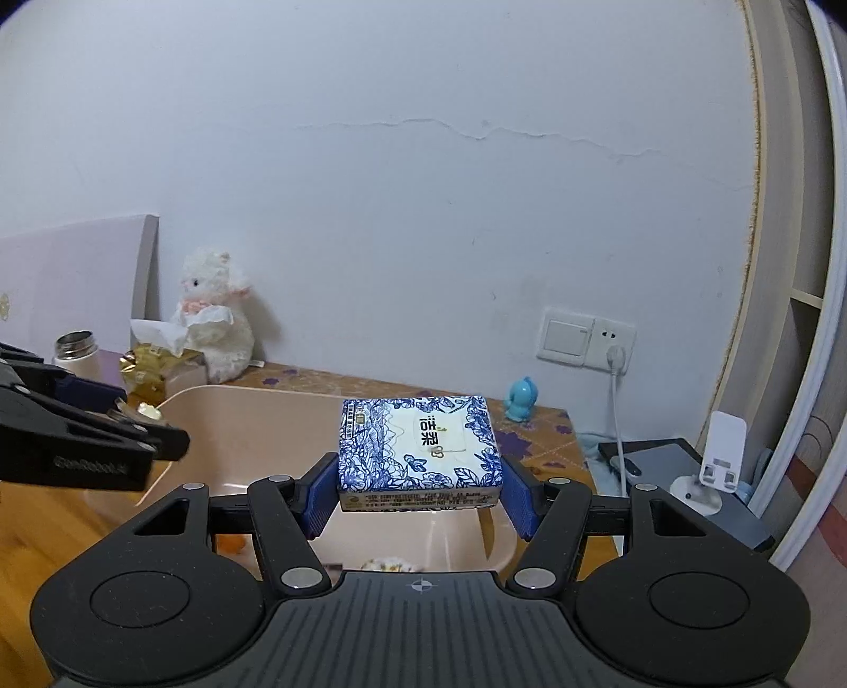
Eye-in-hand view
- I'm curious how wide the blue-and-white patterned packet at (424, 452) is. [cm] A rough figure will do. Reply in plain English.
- 6 cm, roughly.
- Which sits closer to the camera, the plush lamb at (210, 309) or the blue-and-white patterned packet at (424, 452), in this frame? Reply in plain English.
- The blue-and-white patterned packet, by the look of it.
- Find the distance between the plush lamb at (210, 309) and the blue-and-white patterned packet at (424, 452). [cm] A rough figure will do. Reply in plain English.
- About 59 cm.
